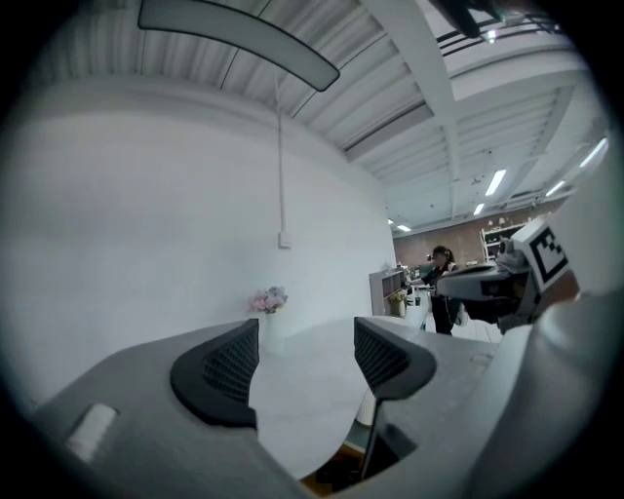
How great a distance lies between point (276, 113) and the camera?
3.403ft

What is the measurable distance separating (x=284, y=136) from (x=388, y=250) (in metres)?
1.896

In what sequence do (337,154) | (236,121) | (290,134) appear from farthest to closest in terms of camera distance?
(337,154) → (290,134) → (236,121)

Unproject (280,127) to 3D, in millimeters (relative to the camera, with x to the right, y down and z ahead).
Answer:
(-259, -1035, 1036)

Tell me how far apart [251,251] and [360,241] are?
1.112m

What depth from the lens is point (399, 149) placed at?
1605 mm

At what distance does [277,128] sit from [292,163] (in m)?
0.368

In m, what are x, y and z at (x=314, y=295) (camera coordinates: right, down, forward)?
(0.026, 0.326, 0.968)

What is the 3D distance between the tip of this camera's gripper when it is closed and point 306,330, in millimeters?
895

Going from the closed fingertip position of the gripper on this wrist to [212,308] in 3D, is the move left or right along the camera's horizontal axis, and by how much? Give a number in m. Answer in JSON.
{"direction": "left", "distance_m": 0.455}

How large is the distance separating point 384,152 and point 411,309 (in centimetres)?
219.6

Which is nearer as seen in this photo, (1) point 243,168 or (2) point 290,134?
(1) point 243,168

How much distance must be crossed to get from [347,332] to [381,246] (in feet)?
4.554

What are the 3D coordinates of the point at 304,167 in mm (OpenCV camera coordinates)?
(-49, -675, 1134)

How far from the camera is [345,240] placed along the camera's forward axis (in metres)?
1.308

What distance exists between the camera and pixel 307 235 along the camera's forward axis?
1027mm

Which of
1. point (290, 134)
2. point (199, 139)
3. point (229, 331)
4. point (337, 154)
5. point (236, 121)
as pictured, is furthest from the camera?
point (337, 154)

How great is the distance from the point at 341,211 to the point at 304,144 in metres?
0.717

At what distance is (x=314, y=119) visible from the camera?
3.922 feet

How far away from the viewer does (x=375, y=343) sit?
67 mm

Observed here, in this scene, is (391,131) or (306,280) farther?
(391,131)

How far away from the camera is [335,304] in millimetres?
1086

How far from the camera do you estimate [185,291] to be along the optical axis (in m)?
0.508

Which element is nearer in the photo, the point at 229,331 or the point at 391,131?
the point at 229,331

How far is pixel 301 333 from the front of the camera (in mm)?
825

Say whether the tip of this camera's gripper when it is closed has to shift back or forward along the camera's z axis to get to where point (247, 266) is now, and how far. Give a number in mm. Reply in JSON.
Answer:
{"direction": "forward", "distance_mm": 609}

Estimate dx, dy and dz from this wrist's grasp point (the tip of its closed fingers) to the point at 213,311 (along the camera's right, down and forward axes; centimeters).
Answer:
(-45.2, 23.7, 45.7)
